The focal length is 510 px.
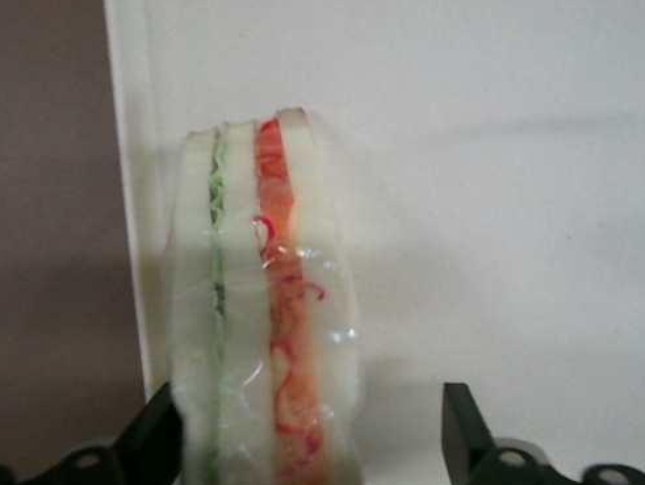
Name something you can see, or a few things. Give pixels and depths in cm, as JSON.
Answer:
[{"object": "wrapped wedge", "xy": [264, 334], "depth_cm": 13.1}]

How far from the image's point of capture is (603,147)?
0.652 feet

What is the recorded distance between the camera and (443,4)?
19.7 centimetres

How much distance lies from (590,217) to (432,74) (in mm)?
87

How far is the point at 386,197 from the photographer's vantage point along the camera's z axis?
8.09 inches

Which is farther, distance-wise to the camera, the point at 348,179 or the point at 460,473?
the point at 348,179

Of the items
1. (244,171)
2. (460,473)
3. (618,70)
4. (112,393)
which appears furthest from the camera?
(112,393)

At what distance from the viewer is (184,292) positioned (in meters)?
0.140

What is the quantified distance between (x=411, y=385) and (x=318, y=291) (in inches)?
3.88

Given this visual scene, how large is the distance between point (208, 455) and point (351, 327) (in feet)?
0.152

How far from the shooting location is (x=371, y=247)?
8.19 inches

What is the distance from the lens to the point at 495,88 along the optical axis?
7.83 inches

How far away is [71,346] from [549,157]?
0.213 meters

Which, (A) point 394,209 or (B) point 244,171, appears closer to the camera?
(B) point 244,171

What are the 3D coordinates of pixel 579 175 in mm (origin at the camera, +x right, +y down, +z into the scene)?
(105, -27, 201)

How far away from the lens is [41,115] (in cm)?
21.2

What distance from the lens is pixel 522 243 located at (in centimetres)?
20.5

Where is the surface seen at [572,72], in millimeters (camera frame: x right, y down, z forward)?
(100, -68, 197)
